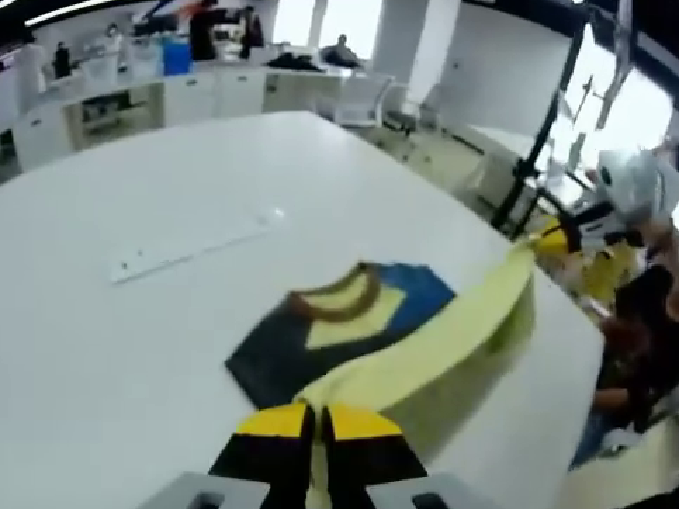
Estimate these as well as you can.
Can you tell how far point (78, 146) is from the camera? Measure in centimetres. 170.7 centimetres
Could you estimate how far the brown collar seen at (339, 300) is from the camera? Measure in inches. 14.7 inches
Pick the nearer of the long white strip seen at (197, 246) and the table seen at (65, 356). The table
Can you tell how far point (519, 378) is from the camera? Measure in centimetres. 33.6 centimetres
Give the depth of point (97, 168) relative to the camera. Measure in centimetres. 52.0 centimetres
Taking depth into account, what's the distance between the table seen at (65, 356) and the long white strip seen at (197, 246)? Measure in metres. 0.241 metres
